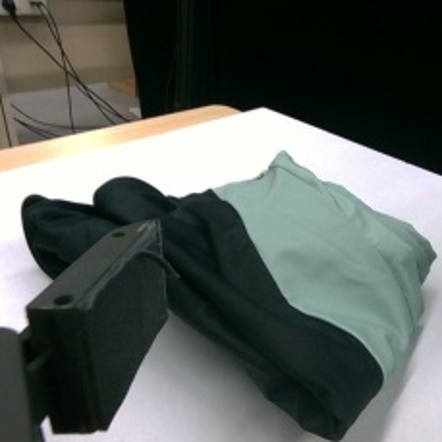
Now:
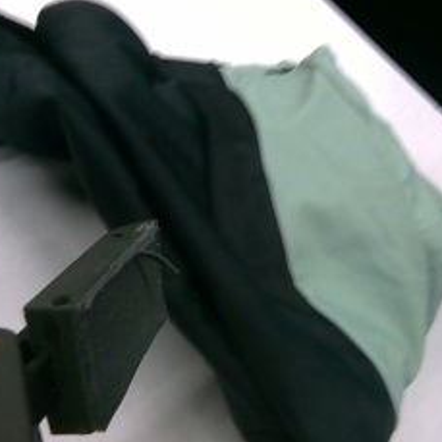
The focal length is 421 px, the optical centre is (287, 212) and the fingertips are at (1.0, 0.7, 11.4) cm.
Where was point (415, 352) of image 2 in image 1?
[399, 330]
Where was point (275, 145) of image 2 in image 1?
[254, 222]
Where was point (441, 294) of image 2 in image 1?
[413, 287]
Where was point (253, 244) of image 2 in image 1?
[253, 286]
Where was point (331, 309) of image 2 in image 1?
[318, 313]
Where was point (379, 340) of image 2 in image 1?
[362, 326]
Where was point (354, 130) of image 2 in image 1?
[308, 196]
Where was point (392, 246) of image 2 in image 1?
[353, 260]
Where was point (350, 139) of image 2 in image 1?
[306, 202]
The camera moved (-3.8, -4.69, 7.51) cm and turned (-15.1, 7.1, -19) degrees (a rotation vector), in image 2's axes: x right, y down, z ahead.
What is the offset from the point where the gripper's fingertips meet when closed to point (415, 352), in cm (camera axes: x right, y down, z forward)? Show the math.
In image 1: (399, 330)
Lens distortion: small
Without the rotation = (399, 330) rotated by (15.1, -7.1, 19) degrees = (318, 236)
Shift in y = 236 - 352 = -116 px
Pixels from centre = 236 - 212 = 24 px
Depth = (focal length · move down - pixels from centre · move ahead) / shift = (421 · (-4.69) - 24 · 7.51) / (-116) = (-1974.49 - 180.24) / (-116) = -2154.73 / (-116) = 18.6 cm
Right of the camera = (x - centre x) · depth / focal length = (415 - 287) · 18.6 / 421 = 5.7 cm
Down from the camera = (y - centre y) · depth / focal length = (352 - 212) · 18.6 / 421 = 6.2 cm
Offset = (right, down, depth) - fingertips = (5.7, 6.2, 18.6) - (1.0, 0.7, 11.4) = (4.7, 5.5, 7.2) cm
Between the fingers? no
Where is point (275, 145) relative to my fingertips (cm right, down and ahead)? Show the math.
In image 1: (254, 222)
Lens distortion: small
Without the rotation = (254, 222) rotated by (15.1, -7.1, 19) degrees = (217, 89)
Shift in x = 217 - 275 = -58 px
Pixels from centre = 217 - 287 = -70 px
Depth = (focal length · move right - pixels from centre · move ahead) / shift = (421 · (-3.8) - (-70) · 7.51) / (-58) = (-1599.8 - (-525.7)) / (-58) = -1074.1 / (-58) = 18.5 cm
Right of the camera = (x - centre x) · depth / focal length = (275 - 287) · 18.5 / 421 = -0.5 cm
Down from the camera = (y - centre y) · depth / focal length = (145 - 212) · 18.5 / 421 = -2.9 cm
Offset = (right, down, depth) - fingertips = (-0.5, -2.9, 18.5) - (1.0, 0.7, 11.4) = (-1.5, -3.6, 7.1) cm
Between the fingers? no
